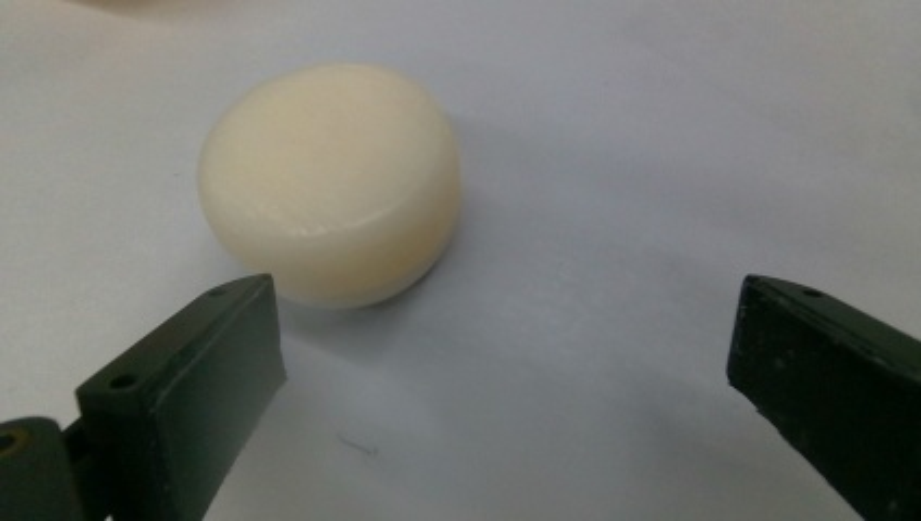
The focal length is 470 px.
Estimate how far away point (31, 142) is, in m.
0.172
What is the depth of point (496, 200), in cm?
15.0
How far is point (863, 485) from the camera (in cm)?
6.4
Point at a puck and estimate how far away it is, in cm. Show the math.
Position in the image: (331, 181)
Edges: (198, 185), (459, 185)
Apparent span = 459 - 198 = 261 px
Physical span ≈ 6.3 cm
Distance from the camera = focal length × physical span / apparent span = 470 × 6.3 / 261 = 11.3 cm
